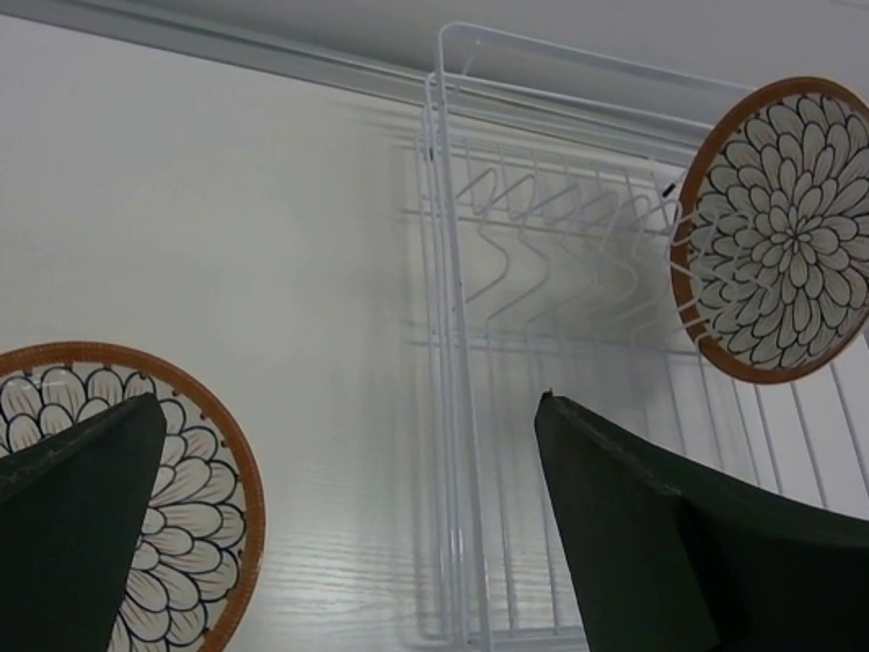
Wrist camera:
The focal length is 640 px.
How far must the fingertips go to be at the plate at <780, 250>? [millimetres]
381 millimetres

